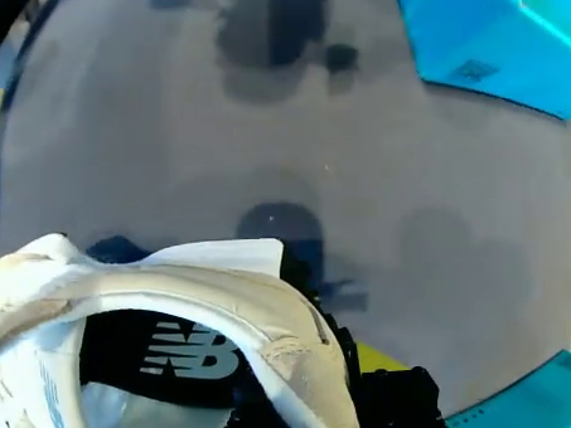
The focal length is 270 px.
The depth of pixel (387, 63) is 21.6 centimetres.
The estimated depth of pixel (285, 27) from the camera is 21.5 centimetres.
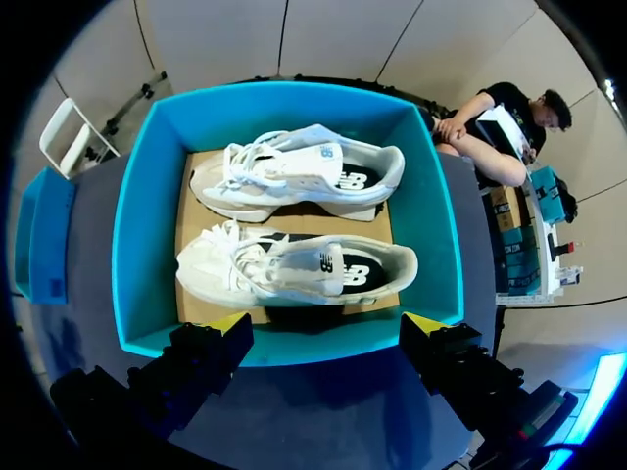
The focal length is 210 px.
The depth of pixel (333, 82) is 136.2 centimetres.
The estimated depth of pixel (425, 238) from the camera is 25.0 centimetres.
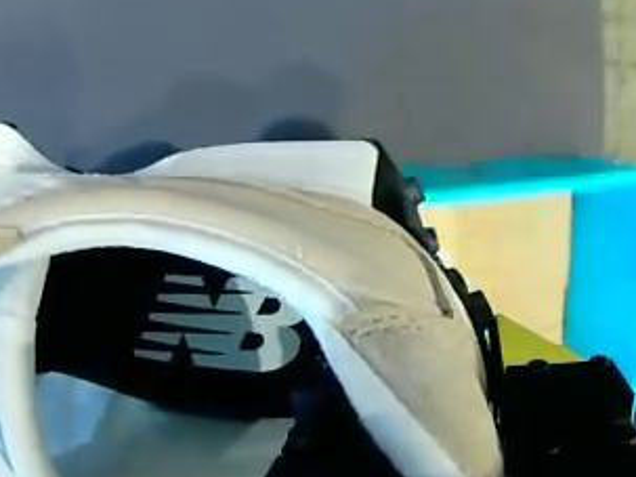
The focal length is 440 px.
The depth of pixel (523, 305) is 44.7 centimetres.
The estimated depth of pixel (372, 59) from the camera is 37.1 centimetres.
